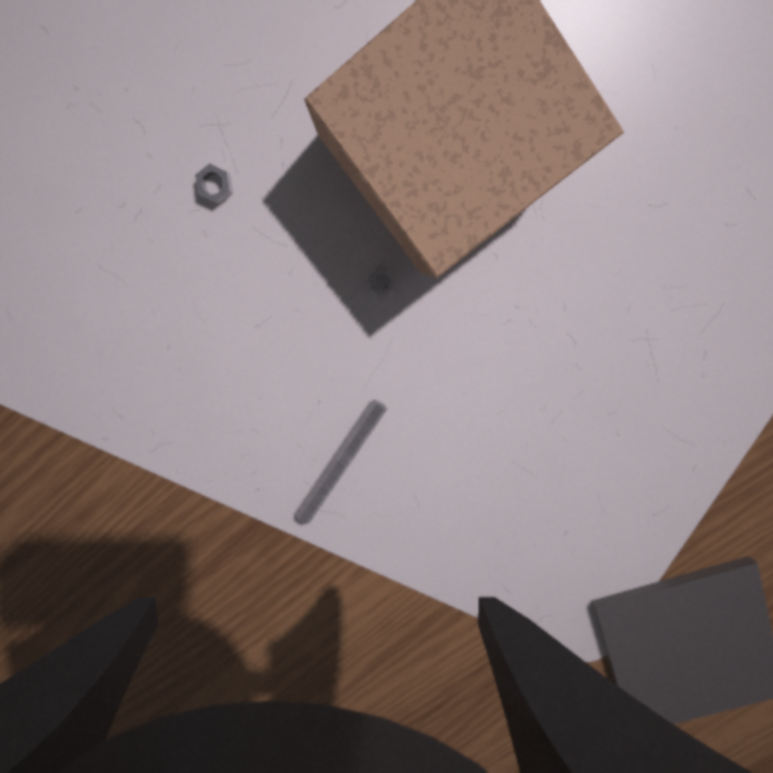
In the plane perpendicular to the gripper's axis, the tool must move to align with the nut near [203, 179] by 5.1 cm to the left and 11.8 cm up.
To bring the jaws onto the box near [459, 121] vertically in the wrist view, the gripper should travel 12.8 cm up.
The side-to-side move that centers the gripper on the surface at [764, 208] is 17.5 cm to the right.
In this image, the depth of the box near [459, 121] is roughly 17.5 cm.
To face the tile near [693, 641] head-on, the arm should shift in its camera frame down.
The side offset from the fingertips to the tile near [693, 641] works out to 17.0 cm to the right.
Measured in the wrist cam image, the surface at [377, 192]'s vertical distance from the end effector's aim line is 10.8 cm up.
The left/right gap between the gripper fingers and the box near [459, 121] measures 4.2 cm to the right.
